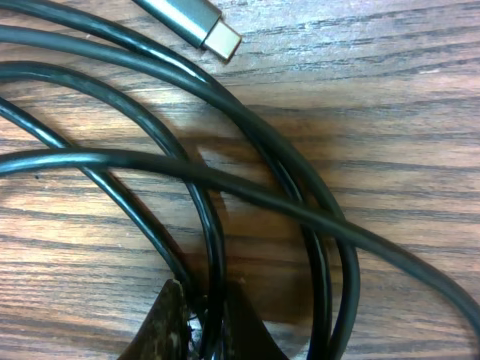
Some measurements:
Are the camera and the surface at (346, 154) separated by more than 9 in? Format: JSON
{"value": false}
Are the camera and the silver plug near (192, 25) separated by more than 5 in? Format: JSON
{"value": false}
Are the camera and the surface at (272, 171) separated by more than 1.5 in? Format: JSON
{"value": true}
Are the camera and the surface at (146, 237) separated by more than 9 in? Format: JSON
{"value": false}
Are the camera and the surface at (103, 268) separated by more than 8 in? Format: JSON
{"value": false}
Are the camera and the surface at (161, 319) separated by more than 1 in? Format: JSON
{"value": true}
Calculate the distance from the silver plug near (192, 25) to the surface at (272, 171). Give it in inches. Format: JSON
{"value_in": 1.7}
